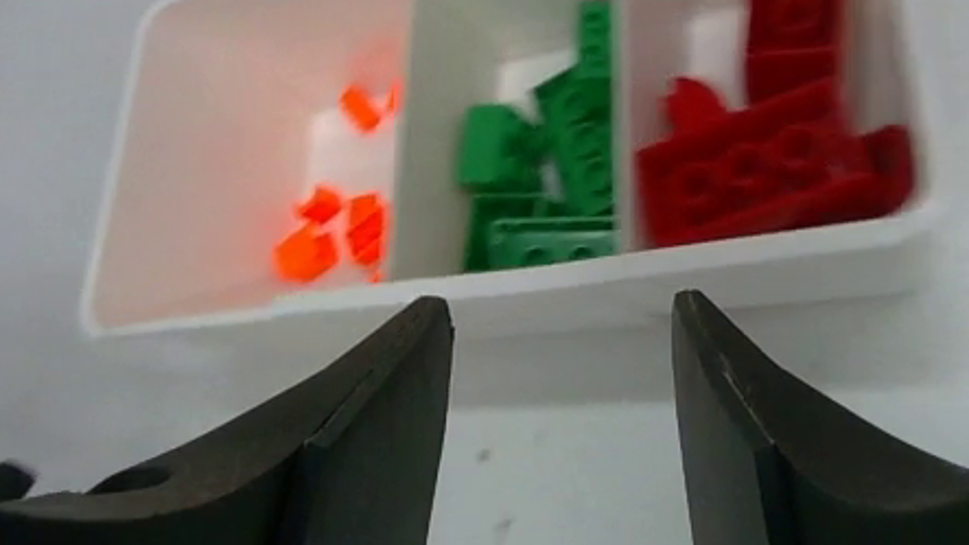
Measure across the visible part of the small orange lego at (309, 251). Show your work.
Actual size ≈ 2.8 cm
Edges: (280, 274), (329, 237)
Size in pixels = √((329 − 280)² + (274 − 237)²) = 61 px
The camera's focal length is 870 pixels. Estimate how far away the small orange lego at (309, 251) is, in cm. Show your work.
Distance from the camera = focal length × actual size / size in pixels = 870 × 2.8 / 61 = 39.9 cm
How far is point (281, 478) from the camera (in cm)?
7.4
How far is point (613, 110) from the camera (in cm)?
32.7
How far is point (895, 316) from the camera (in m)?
0.274
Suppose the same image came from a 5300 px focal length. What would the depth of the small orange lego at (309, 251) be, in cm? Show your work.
Distance from the camera = focal length × actual size / size in pixels = 5300 × 2.8 / 61 = 243.3 cm
